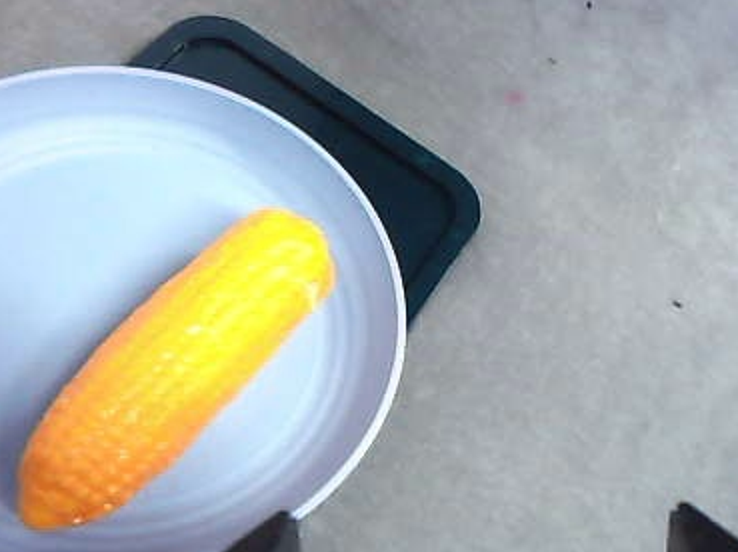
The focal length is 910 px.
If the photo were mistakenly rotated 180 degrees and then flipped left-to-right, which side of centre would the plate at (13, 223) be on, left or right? left
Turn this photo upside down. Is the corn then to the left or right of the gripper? right
